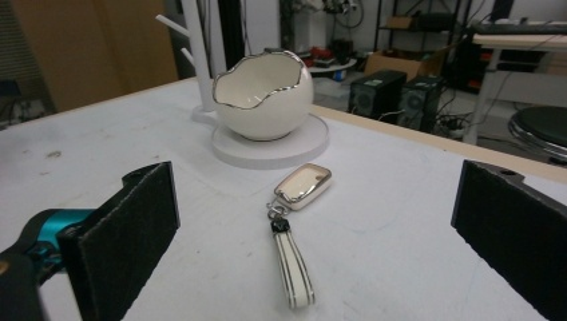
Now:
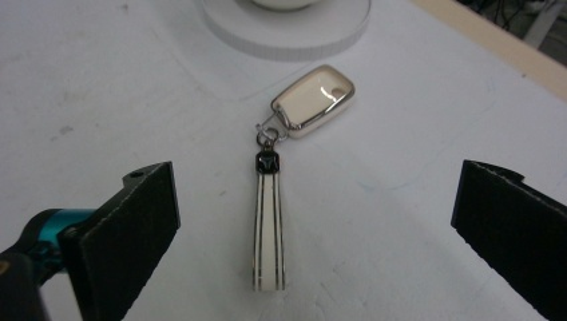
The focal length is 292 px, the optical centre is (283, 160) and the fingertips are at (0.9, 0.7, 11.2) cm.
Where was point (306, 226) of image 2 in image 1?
[321, 264]
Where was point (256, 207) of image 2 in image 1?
[279, 256]
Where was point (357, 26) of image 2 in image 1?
[323, 139]
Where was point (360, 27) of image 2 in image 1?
[325, 140]
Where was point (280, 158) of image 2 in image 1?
[289, 222]
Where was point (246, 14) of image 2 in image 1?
[244, 145]
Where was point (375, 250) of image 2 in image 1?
[379, 271]
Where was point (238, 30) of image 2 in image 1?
[240, 154]
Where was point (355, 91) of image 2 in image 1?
[331, 174]
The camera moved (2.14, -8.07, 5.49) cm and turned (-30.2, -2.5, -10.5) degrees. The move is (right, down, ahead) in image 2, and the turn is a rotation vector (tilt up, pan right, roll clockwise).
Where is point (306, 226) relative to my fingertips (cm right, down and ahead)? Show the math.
In image 1: (321, 264)
Lens distortion: small
Without the rotation = (321, 264) rotated by (30.2, 2.5, 10.5) degrees = (327, 112)
Disparity in y = 112 - 226 = -114 px
Pixels from centre = 112 - 160 = -48 px
Depth = (focal length * move down - pixels from centre * move ahead) / disparity = (292 * (-8.07) - (-48) * 5.49) / (-114) = (-2356.44 - (-263.52)) / (-114) = -2092.92 / (-114) = 18.4 cm
Right of the camera = (x - centre x) * depth / focal length = (306 - 283) * 18.4 / 292 = 1.4 cm
Down from the camera = (y - centre y) * depth / focal length = (226 - 160) * 18.4 / 292 = 4.2 cm
Offset = (right, down, depth) - fingertips = (1.4, 4.2, 18.4) - (0.9, 0.7, 11.2) = (0.5, 3.5, 7.2) cm
Would the fingertips close on that exact spot? no
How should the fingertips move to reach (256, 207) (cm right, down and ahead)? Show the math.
In image 1: (279, 256)
Lens distortion: small
Without the rotation = (279, 256) rotated by (30.2, 2.5, 10.5) degrees = (289, 98)
Disparity in y = 98 - 207 = -109 px
Pixels from centre = 98 - 160 = -62 px
Depth = (focal length * move down - pixels from centre * move ahead) / disparity = (292 * (-8.07) - (-62) * 5.49) / (-109) = (-2356.44 - (-340.38)) / (-109) = -2016.06 / (-109) = 18.5 cm
Right of the camera = (x - centre x) * depth / focal length = (256 - 283) * 18.5 / 292 = -1.7 cm
Down from the camera = (y - centre y) * depth / focal length = (207 - 160) * 18.5 / 292 = 3.0 cm
Offset = (right, down, depth) - fingertips = (-1.7, 3.0, 18.5) - (0.9, 0.7, 11.2) = (-2.6, 2.3, 7.3) cm
Would the fingertips close on that exact spot? no
